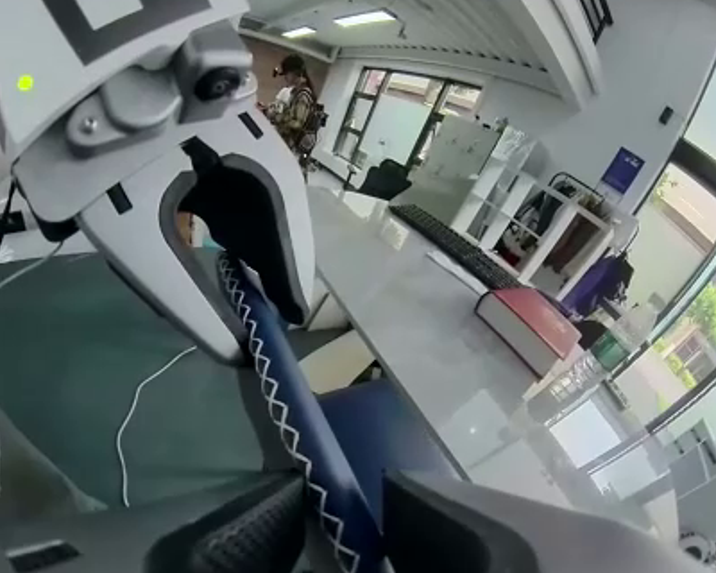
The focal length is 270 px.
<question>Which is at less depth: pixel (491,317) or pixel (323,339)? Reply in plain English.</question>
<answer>Pixel (491,317) is the nearer one.</answer>
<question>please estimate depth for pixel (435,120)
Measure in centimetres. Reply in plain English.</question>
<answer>Approximately 423.7 cm.</answer>
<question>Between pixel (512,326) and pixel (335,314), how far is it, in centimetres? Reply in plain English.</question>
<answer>Close to 100.0 cm.</answer>
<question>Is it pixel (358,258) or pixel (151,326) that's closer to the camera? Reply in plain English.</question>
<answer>pixel (358,258)</answer>
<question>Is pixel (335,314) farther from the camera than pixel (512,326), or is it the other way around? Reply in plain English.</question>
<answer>The more distant is pixel (335,314).</answer>
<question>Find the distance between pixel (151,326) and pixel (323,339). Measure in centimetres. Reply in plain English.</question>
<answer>Just about 83.0 cm.</answer>
